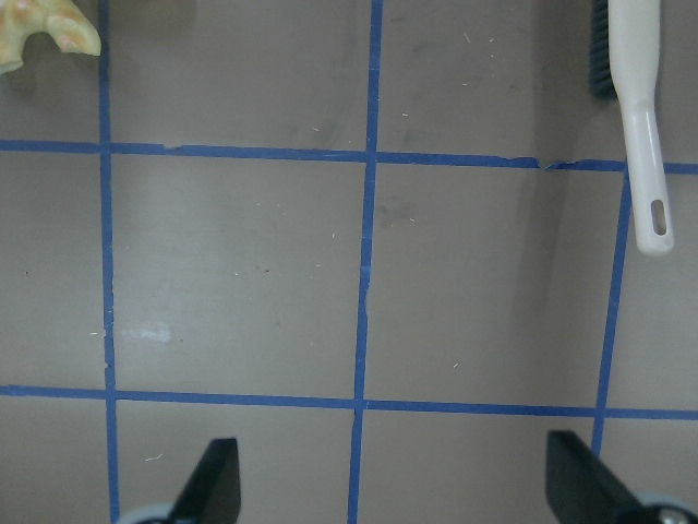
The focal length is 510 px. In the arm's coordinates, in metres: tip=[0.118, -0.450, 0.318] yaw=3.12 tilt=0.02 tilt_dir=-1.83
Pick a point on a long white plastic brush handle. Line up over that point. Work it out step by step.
Long white plastic brush handle: pixel (634, 19)
Spot straight below the gripper: (365, 296)
Error right in the image ≈ 0.211 m
Error up in the image ≈ 0.225 m
Image right, in the arm's axes = (cos(yaw), sin(yaw)) = (cos(3.12), sin(3.12)) = (-1.000, 0.022)
Image up, in the arm's axes = (-sin(yaw), cos(yaw)) = (-0.022, -1.000)
Move = error right * image right + error up * image up = 0.211 * (-1.000, 0.022) + 0.225 * (-0.022, -1.000) = (-0.216, -0.220) m
Goal = tip + move = (0.118, -0.450) + (-0.216, -0.220) = (-0.098, -0.670) m
Distance to move = sqrt((-0.216)^2 + (-0.220)^2) = 0.308 m
Lined up before the move (within 0.02 m)? 0.308 >= 0.02, so no
